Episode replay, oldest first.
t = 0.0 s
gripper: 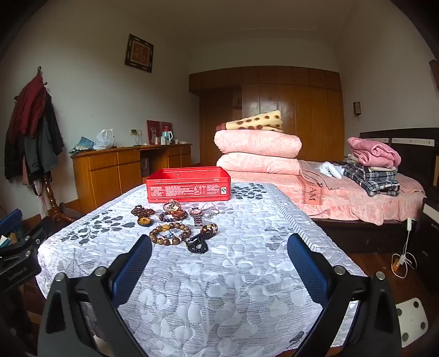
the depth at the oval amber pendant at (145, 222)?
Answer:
~32.8 centimeters
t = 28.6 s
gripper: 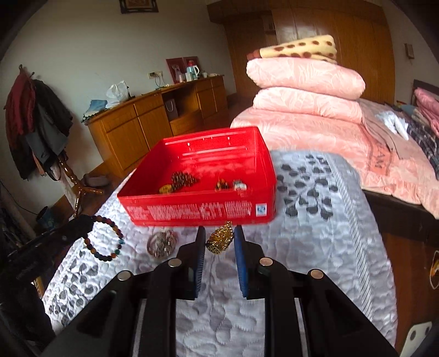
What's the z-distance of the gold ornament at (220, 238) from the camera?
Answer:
~12.4 centimeters
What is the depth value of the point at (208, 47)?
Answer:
~257.0 centimeters
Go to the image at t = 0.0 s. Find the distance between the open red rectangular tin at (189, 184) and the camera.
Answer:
~46.5 centimeters
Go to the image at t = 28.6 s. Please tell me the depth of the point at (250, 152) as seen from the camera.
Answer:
~41.1 centimeters
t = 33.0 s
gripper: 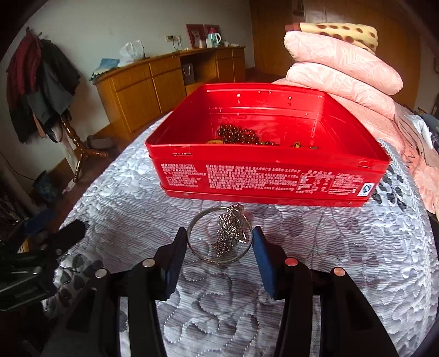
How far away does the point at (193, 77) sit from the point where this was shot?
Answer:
~167.0 centimeters
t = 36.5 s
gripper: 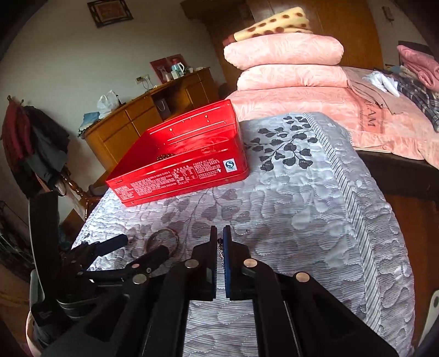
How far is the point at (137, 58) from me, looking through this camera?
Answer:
~171.4 centimeters
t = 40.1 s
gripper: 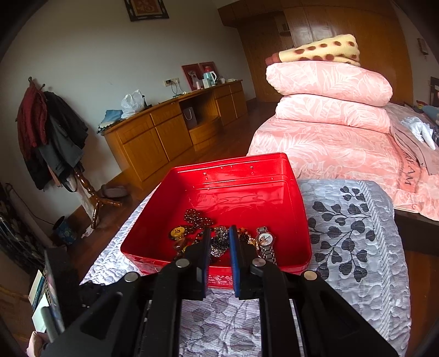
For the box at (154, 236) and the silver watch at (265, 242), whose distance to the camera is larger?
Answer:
The box
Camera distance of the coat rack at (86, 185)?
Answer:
~119.3 centimeters
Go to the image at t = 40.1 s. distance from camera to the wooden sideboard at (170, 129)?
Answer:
~165.5 centimeters
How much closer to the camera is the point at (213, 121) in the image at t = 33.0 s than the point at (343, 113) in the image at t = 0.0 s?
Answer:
241.8 centimeters
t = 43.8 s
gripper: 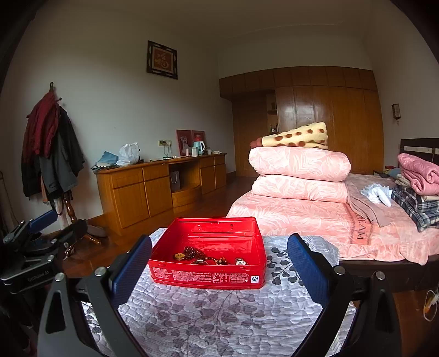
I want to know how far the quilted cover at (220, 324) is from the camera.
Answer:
~21.7 centimeters
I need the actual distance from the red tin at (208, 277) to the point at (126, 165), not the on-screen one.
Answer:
~157.7 centimeters
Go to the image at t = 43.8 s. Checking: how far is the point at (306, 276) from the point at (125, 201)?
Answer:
~176.2 centimeters
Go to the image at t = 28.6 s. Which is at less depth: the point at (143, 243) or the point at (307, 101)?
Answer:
The point at (143, 243)
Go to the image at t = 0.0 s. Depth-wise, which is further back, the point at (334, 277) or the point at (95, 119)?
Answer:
The point at (95, 119)
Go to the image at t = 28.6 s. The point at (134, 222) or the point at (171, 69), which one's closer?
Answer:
The point at (134, 222)
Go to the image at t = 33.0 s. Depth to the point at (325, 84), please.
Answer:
~59.1 centimeters
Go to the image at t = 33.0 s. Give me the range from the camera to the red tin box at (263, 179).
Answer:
~14.3 centimeters
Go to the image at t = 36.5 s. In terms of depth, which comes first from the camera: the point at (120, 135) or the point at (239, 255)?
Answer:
The point at (239, 255)
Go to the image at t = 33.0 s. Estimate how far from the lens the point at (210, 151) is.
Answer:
~13.0 centimeters
